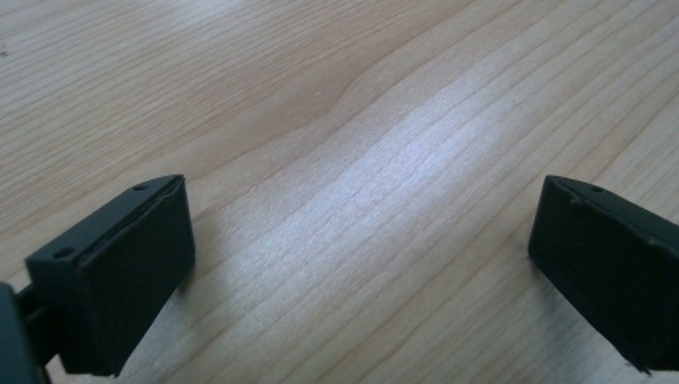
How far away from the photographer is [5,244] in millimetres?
96

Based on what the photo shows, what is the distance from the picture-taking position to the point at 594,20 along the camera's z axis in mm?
133

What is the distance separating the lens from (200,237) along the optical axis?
9.8cm

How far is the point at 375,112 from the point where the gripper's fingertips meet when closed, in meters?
0.024

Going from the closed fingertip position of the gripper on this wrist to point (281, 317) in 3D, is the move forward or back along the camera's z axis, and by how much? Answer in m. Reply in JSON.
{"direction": "back", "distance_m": 0.018}

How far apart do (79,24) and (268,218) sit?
0.106 m

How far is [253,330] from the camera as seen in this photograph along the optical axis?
8.9cm

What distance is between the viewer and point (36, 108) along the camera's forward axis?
0.371ft

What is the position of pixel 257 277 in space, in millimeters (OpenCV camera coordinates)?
(-22, 23, 94)

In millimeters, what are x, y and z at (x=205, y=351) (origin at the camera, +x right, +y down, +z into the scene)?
(-34, 40, 87)

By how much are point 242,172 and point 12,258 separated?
0.216 feet

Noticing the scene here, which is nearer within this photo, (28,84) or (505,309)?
(505,309)

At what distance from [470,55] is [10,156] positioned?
15.4cm

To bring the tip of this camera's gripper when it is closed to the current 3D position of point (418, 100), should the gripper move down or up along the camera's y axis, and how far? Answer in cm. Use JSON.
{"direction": "up", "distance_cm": 2.6}

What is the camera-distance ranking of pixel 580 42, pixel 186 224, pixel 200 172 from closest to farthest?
pixel 186 224, pixel 200 172, pixel 580 42

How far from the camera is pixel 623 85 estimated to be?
121 millimetres

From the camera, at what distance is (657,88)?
0.121 meters

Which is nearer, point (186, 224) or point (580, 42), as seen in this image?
point (186, 224)

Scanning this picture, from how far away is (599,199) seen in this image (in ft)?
0.231

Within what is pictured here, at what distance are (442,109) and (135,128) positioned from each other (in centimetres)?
10.0

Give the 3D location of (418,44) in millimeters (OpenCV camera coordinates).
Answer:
(29, -54, 126)

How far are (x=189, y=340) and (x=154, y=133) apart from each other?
0.064 meters

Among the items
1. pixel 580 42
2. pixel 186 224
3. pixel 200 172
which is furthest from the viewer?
pixel 580 42

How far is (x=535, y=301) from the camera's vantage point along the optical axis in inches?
3.65

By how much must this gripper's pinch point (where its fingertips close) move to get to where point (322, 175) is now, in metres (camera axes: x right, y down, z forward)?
(-0.010, -0.001, -0.002)

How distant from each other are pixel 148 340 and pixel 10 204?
0.060 m
